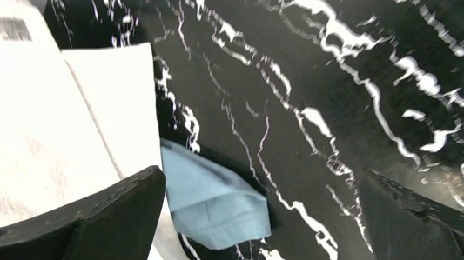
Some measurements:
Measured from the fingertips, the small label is two hundred ninety millimetres away.
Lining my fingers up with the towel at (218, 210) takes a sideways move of thirty-nine millimetres left.
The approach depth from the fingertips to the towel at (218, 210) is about fifty-eight millimetres.
